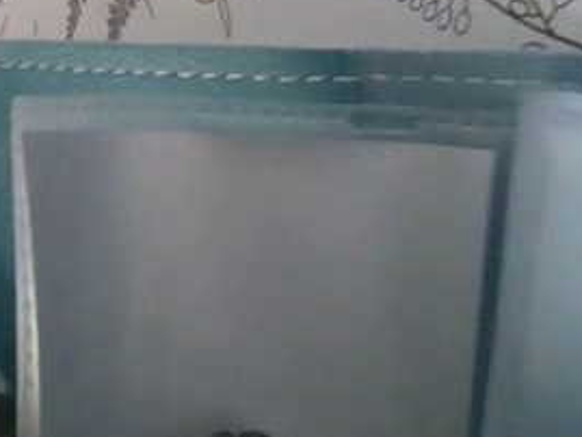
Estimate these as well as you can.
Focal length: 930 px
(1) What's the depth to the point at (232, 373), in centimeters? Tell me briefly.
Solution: The point at (232, 373) has a depth from the camera of 10 centimeters.
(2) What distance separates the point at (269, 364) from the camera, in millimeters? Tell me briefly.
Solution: Measured from the camera, the point at (269, 364) is 98 millimeters away.
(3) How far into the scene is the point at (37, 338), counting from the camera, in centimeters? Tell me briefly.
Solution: From the lens, the point at (37, 338) is about 9 centimeters away.
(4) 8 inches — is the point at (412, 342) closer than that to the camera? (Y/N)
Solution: Y
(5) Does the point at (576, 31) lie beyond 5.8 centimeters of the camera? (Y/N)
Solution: Y
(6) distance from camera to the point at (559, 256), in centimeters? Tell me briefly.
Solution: The camera sees the point at (559, 256) at a depth of 9 centimeters.
